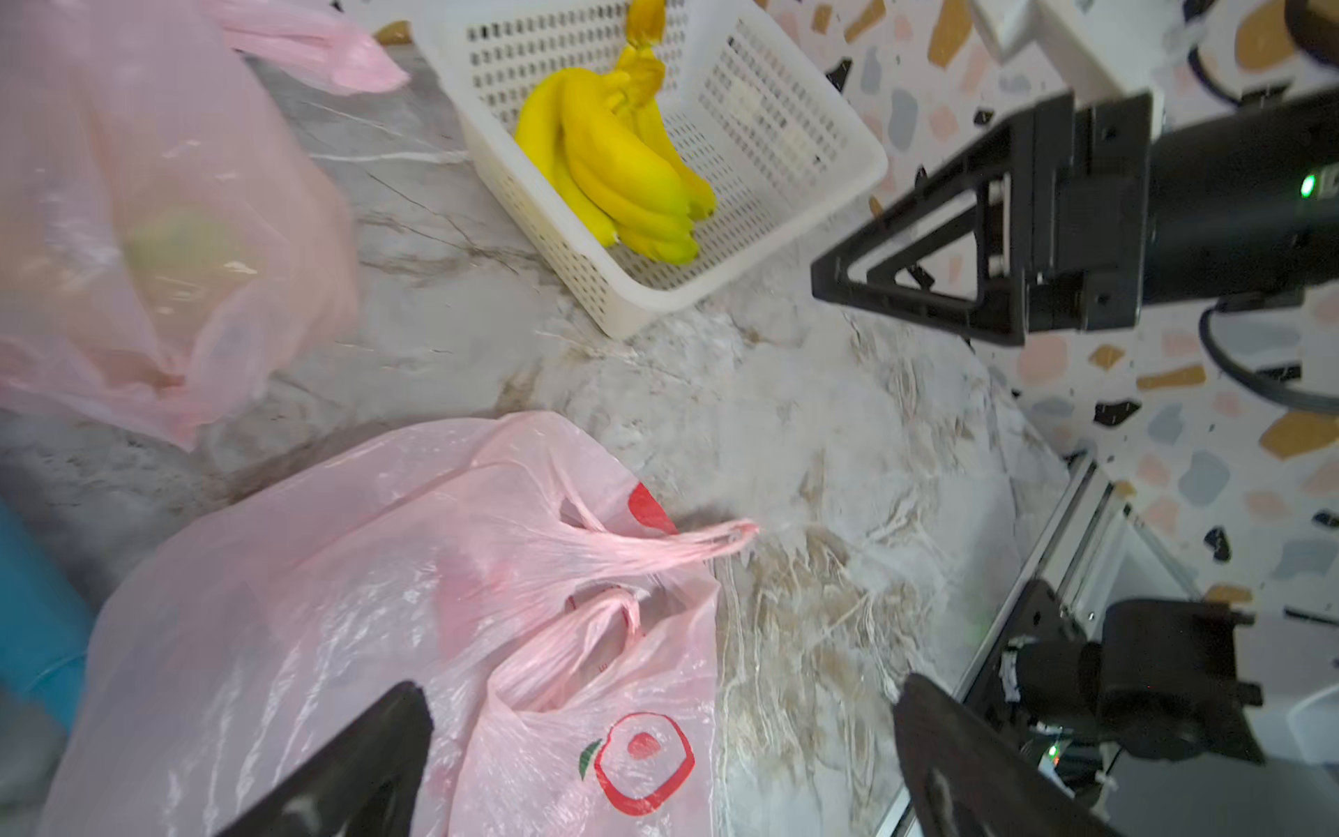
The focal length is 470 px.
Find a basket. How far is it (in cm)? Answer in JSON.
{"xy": [764, 129], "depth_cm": 50.4}
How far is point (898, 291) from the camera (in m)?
0.188
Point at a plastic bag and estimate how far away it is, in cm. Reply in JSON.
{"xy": [388, 570], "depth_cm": 26.8}
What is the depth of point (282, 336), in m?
0.235
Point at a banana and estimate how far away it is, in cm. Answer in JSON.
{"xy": [616, 158], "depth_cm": 33.6}
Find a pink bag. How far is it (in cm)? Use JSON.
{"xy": [593, 759], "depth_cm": 26.7}
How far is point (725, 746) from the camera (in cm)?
31.4
